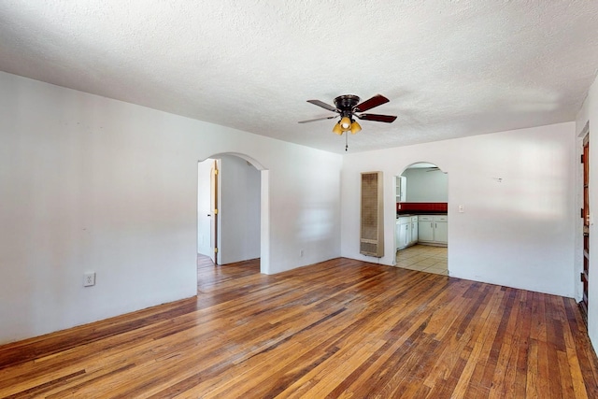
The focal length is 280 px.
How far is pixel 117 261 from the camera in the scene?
312cm

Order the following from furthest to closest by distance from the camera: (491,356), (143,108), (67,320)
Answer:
(143,108) → (67,320) → (491,356)

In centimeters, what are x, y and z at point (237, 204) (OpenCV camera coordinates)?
(-131, 10, 593)

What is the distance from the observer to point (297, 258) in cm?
541

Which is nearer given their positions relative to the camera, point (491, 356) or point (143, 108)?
point (491, 356)

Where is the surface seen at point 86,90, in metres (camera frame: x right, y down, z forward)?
(-2.20, -1.13, 2.87)

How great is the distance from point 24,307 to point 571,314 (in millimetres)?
5784

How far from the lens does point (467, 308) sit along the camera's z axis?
3.40 meters

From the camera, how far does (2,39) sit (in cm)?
196

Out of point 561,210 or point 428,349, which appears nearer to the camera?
point 428,349

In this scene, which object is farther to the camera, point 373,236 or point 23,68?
point 373,236

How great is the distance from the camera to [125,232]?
10.5ft

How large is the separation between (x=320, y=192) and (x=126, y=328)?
4055 millimetres

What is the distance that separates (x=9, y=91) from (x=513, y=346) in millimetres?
5144

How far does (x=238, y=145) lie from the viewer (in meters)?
4.34

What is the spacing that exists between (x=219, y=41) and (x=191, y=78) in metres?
0.75

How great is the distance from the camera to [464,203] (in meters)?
4.74

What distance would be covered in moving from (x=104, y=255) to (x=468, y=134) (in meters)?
5.37

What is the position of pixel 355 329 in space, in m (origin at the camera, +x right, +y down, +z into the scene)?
(0.58, 1.33, 2.83)

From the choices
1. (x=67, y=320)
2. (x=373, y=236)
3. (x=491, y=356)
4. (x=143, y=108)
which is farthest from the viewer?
(x=373, y=236)

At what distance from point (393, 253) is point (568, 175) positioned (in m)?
2.92

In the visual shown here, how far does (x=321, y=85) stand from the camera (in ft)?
8.71

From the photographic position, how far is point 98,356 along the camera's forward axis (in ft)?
7.62
